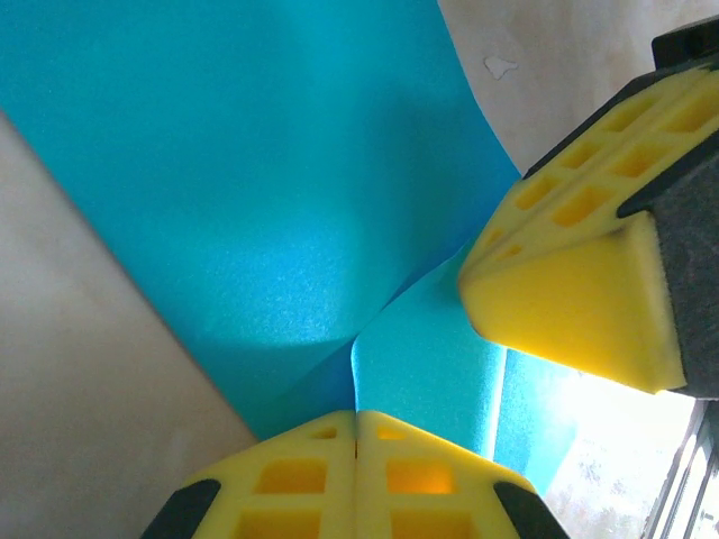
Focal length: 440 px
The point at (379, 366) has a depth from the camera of 4.0 in.
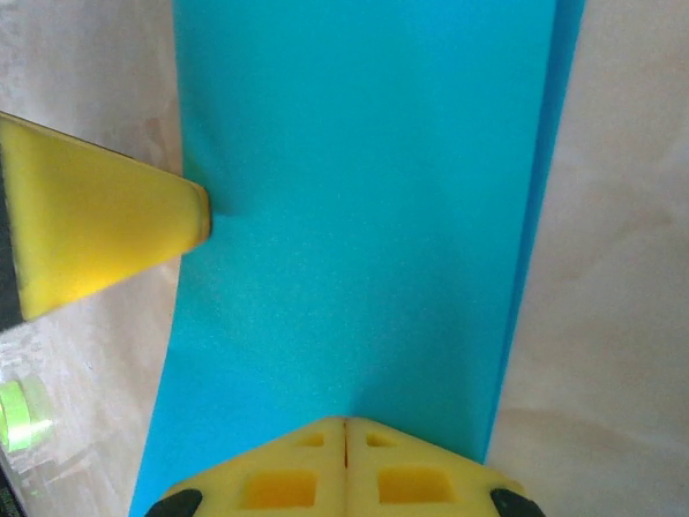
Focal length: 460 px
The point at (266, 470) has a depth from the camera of 2.7 in.
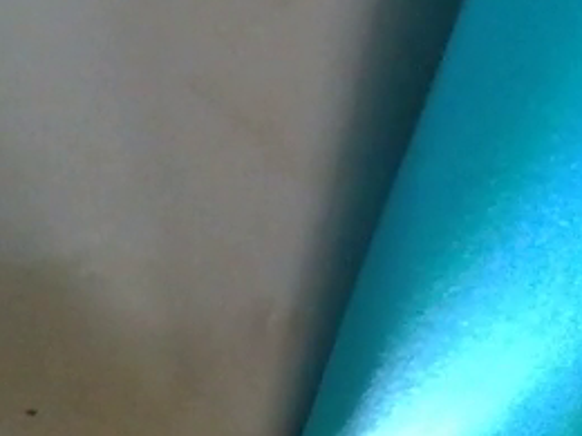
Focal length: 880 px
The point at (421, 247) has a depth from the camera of 3.0 in.
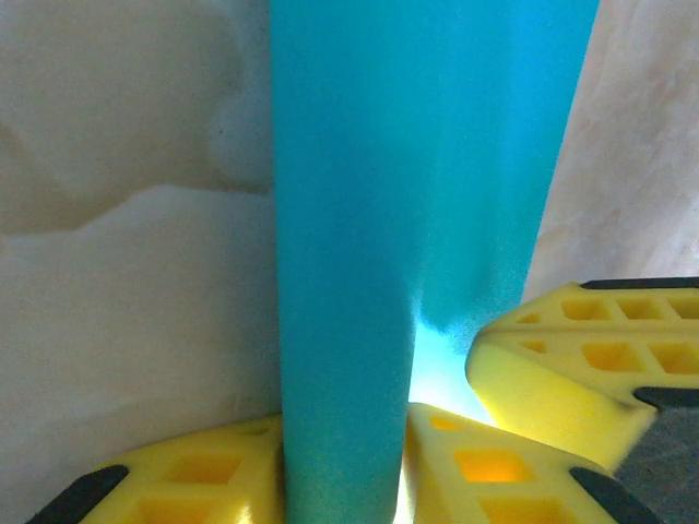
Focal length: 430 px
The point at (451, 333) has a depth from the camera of 4.2 in.
